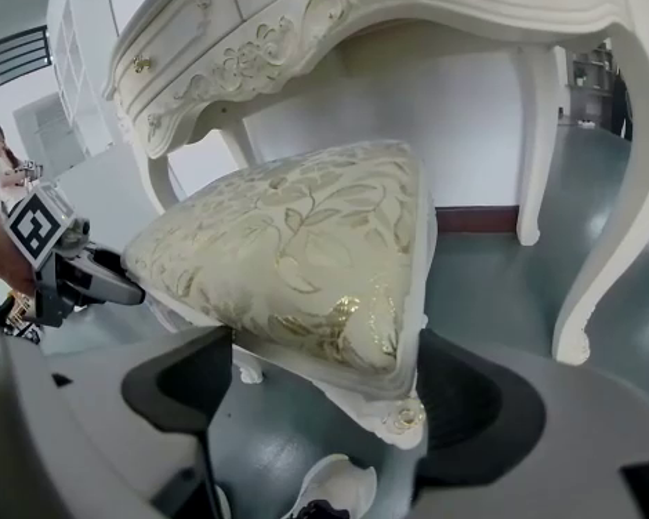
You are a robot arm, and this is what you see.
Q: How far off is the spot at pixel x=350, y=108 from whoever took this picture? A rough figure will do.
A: Looks like 51 cm.
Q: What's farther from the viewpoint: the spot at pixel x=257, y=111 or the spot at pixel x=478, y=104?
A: The spot at pixel x=257, y=111 is more distant.
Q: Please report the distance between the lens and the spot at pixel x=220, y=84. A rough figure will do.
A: I'd say 20 cm.
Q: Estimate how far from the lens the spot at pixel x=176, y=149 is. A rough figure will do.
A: Looks like 33 cm.
